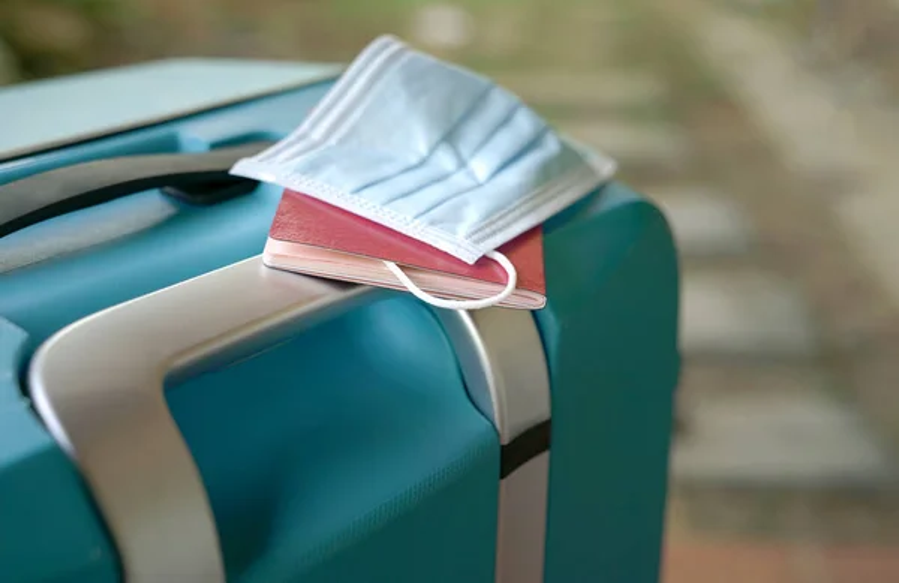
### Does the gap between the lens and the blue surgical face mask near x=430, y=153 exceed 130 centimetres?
No.

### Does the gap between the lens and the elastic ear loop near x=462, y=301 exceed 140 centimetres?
No.

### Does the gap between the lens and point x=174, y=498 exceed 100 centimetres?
No.

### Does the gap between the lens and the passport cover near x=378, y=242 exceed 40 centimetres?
Yes.

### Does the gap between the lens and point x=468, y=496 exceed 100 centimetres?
No.

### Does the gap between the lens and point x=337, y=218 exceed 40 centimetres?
Yes.

